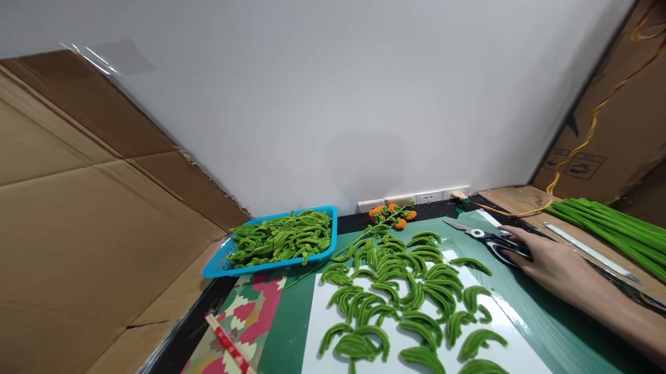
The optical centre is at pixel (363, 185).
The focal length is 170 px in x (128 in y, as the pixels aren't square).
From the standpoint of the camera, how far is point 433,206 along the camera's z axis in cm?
51.3

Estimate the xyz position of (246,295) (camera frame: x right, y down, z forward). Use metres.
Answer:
(-0.240, 0.298, 0.341)

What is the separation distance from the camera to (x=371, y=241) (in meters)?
0.396

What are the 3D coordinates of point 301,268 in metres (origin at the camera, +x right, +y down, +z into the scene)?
(-0.144, 0.251, 0.381)

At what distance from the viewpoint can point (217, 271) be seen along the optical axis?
1.152ft

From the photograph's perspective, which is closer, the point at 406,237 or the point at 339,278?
the point at 339,278

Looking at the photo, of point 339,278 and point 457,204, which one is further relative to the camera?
point 457,204

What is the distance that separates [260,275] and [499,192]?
70.6 cm

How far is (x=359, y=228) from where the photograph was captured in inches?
18.82

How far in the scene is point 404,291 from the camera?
0.298 m

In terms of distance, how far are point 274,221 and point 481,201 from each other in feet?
1.900

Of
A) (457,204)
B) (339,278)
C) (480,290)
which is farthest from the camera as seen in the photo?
(457,204)

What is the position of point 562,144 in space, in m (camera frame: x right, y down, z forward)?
(0.486, -0.135, 0.408)

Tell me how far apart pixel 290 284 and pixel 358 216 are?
0.265 metres

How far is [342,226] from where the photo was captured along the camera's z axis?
0.497 meters

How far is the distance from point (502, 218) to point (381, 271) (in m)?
0.343

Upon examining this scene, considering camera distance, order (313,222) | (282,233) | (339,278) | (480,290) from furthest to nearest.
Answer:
1. (313,222)
2. (282,233)
3. (339,278)
4. (480,290)

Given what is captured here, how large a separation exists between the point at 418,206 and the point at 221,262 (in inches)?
21.15

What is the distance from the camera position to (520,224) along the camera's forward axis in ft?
1.291

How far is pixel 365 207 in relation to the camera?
521mm

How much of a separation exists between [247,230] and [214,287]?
0.162 m

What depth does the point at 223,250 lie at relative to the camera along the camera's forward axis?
40.7 centimetres

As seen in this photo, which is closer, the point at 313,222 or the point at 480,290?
the point at 480,290
